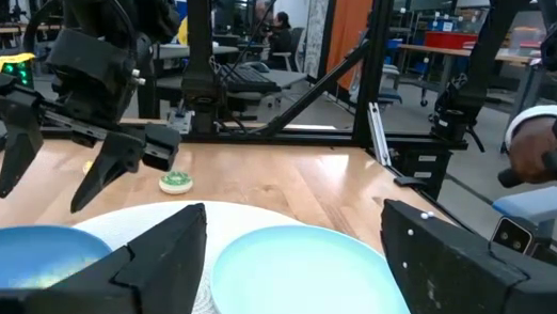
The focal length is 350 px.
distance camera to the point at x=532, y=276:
2.5 inches
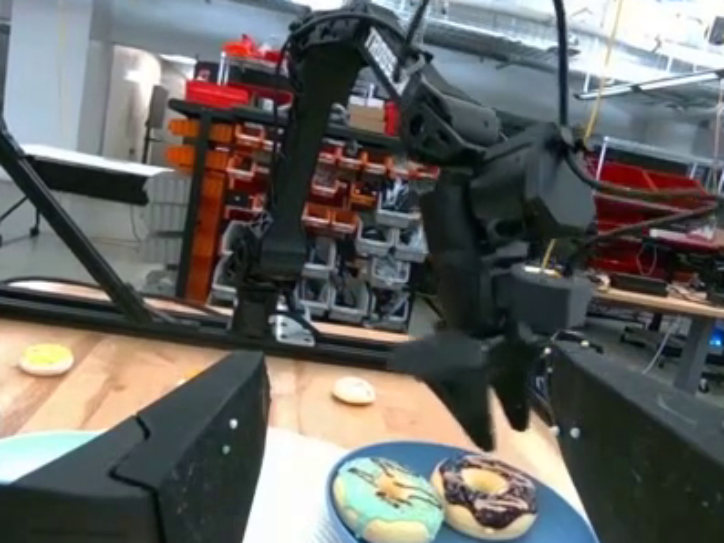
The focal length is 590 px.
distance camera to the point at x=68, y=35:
183.3 inches
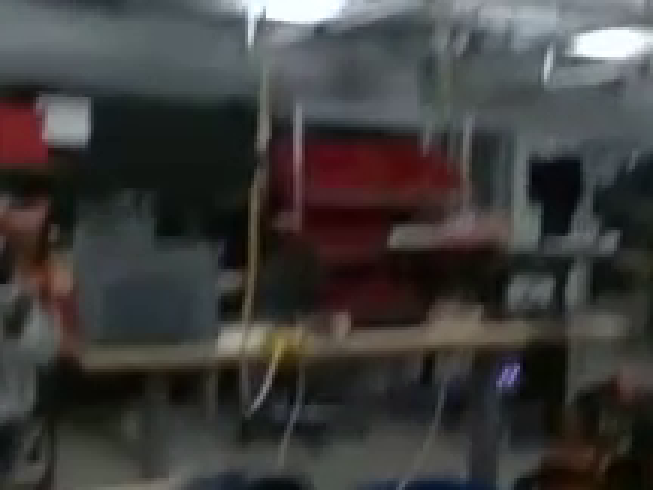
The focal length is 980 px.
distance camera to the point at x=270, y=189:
169.9 inches
